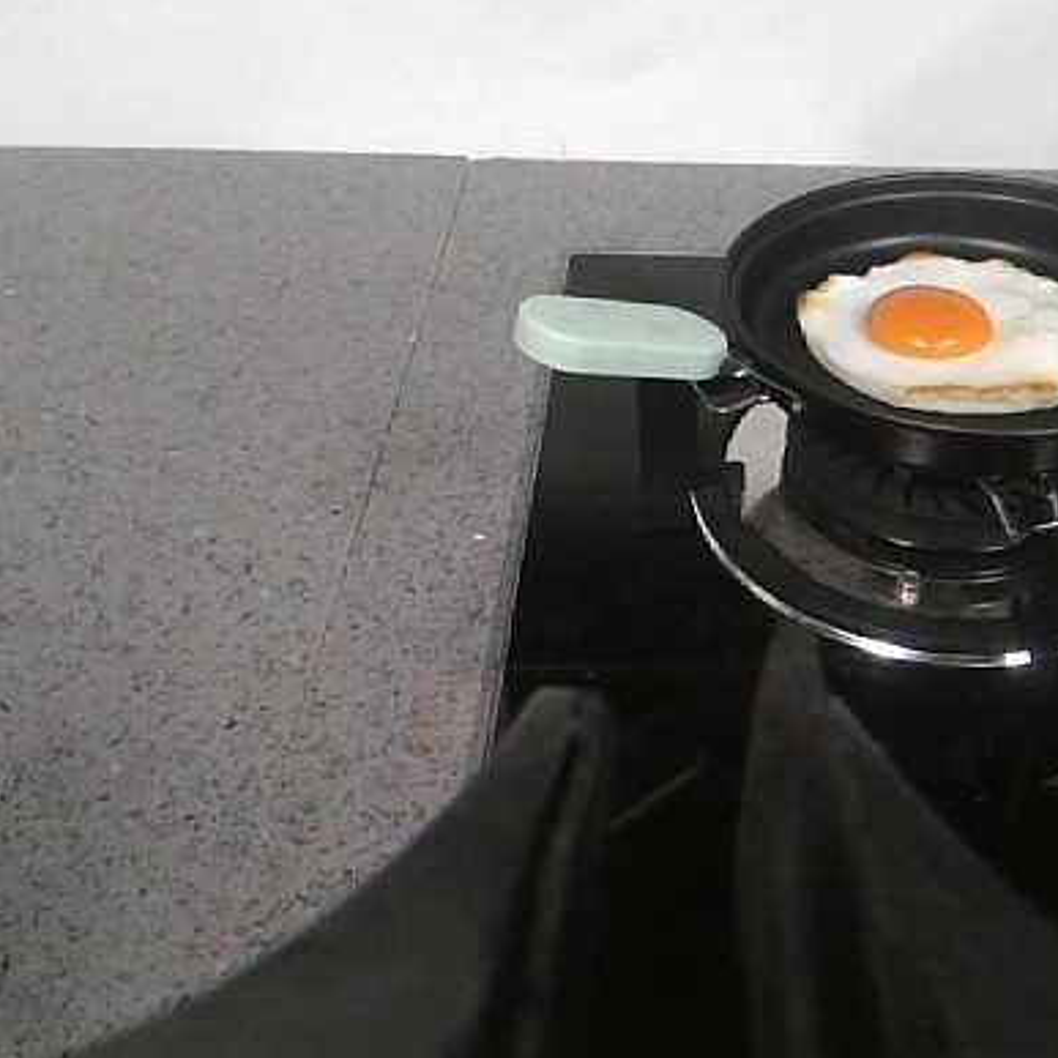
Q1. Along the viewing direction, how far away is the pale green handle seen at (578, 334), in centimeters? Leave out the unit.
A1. 36.2

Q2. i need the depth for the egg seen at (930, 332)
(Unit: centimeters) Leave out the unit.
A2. 43.7

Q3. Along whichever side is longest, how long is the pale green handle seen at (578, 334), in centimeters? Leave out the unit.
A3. 6.2

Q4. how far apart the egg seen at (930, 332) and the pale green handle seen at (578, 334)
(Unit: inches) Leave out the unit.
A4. 5.2

